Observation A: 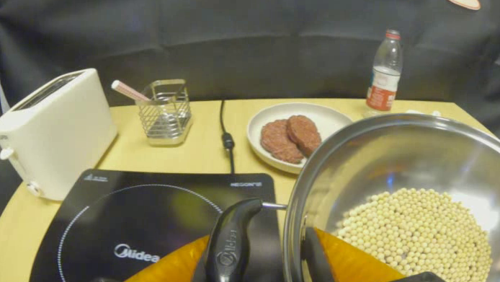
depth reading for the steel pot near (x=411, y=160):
20.1 centimetres
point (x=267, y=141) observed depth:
39.8 centimetres
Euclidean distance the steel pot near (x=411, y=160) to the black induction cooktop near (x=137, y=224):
30.3 centimetres
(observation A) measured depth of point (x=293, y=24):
45.9 centimetres
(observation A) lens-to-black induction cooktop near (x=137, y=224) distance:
21.1 centimetres
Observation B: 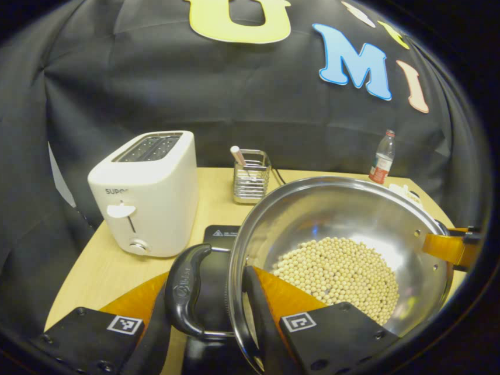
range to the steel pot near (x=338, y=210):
23.7 centimetres
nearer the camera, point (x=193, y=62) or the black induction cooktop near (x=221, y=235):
The black induction cooktop near (x=221, y=235)
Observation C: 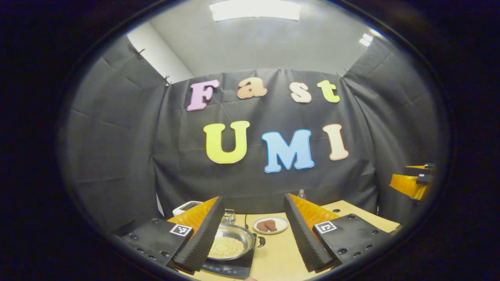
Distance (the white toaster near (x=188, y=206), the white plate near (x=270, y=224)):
50.2 centimetres
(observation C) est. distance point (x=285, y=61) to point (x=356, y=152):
233.8 centimetres
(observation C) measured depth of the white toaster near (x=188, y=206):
59.1 centimetres
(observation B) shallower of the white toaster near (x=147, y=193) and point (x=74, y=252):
The white toaster near (x=147, y=193)
